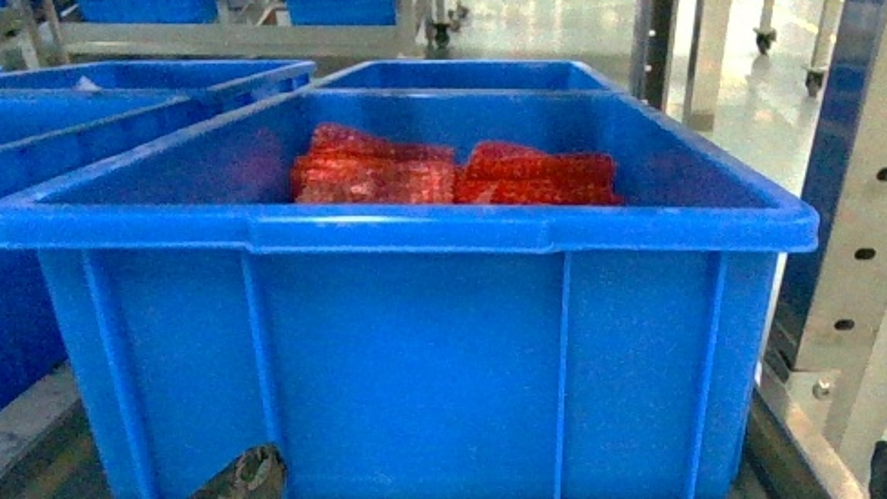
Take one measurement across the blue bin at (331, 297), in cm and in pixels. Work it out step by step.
Actual size ≈ 31.3 cm
Edge pixels: (53, 297), (770, 297)
Size in pixels = 770 − 53 = 717 px
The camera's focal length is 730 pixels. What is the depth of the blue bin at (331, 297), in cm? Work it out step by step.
Distance = focal length × actual size / size in pixels = 730 × 31.3 / 717 = 31.9 cm
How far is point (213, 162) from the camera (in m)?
0.506
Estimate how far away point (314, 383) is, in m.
0.331
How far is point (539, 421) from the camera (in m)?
0.342
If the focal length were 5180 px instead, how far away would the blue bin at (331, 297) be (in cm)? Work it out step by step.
Distance = focal length × actual size / size in pixels = 5180 × 31.3 / 717 = 226.1 cm
